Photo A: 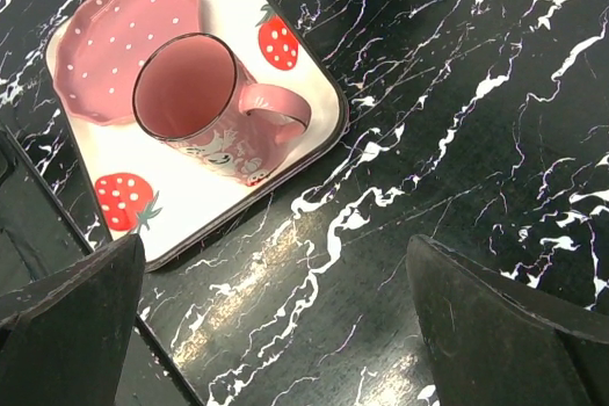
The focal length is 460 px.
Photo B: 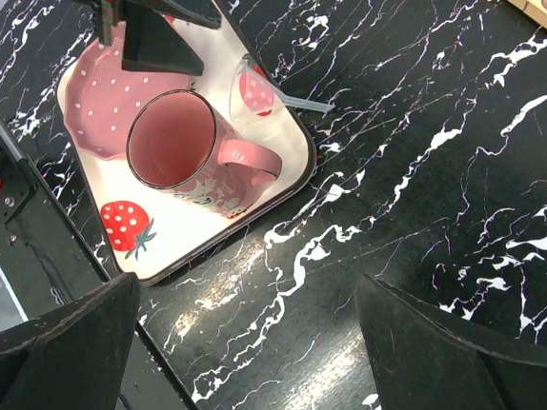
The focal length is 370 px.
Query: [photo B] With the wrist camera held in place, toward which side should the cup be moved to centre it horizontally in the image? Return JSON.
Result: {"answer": "right"}
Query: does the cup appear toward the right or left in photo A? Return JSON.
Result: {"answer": "left"}
